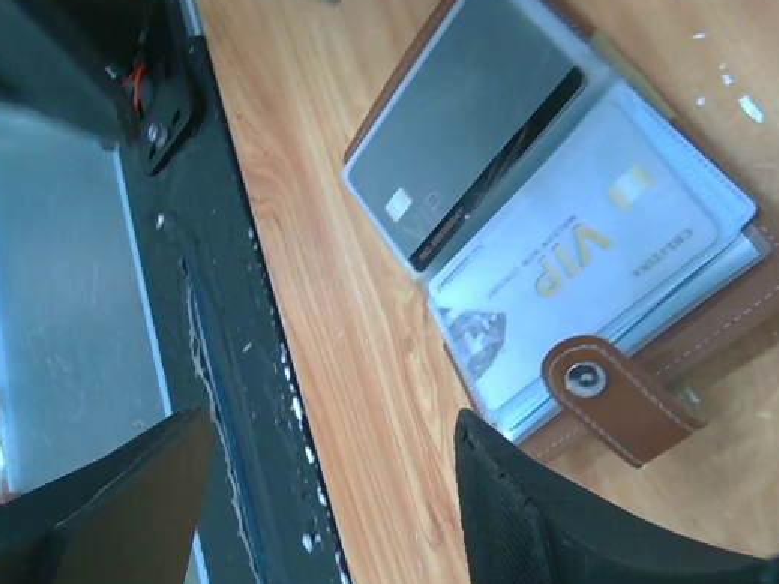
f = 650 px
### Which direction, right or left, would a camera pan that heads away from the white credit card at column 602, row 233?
Left.

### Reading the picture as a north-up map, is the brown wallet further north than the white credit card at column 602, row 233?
No.

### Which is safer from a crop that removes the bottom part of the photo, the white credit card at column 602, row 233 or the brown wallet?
The white credit card.

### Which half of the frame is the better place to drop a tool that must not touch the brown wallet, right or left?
Left.

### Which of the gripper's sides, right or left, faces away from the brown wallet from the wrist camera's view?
Left.

